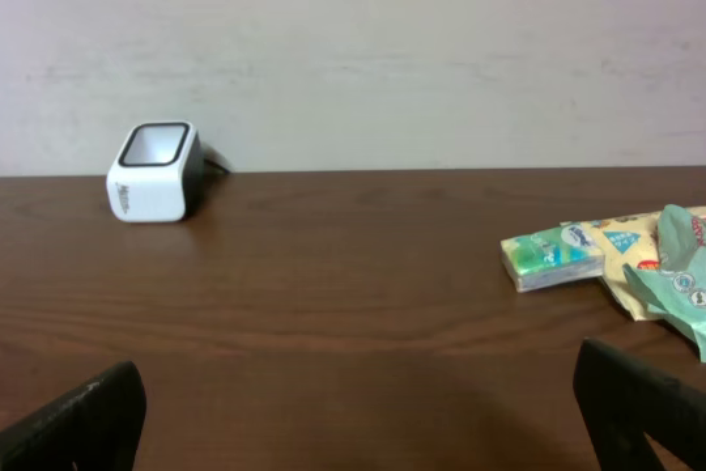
1. Find: distance between gripper tips and the green packet located at <688, 289>.
A. 72.5 cm
B. 34.2 cm
B.
